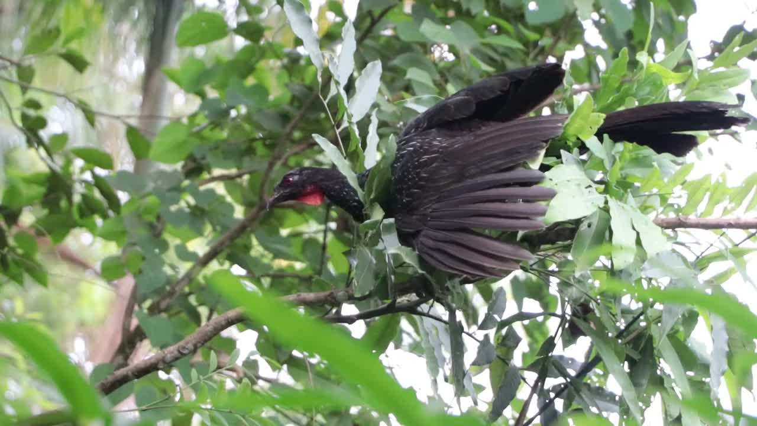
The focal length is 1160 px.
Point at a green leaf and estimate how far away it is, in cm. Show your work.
Position in the image: (612, 365)
Edges: (575, 318), (640, 423)
Size in the image = √((640 − 575)² + (423 − 318)²) = 123 px
True size ≈ 16.4 cm
Distance from the camera = focal length × true size ÷ size in the image = 1160 × 16.4 ÷ 123 = 154.7 cm
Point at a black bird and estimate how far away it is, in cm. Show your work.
Position in the image: (488, 166)
Edges: (269, 204), (734, 105)
Size in the image = √((734 − 269)² + (204 − 105)²) = 475 px
True size ≈ 71.7 cm
Distance from the camera = focal length × true size ÷ size in the image = 1160 × 71.7 ÷ 475 = 175.1 cm
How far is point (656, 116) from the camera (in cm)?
171.8
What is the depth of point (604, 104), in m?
1.693
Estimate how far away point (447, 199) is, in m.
1.738
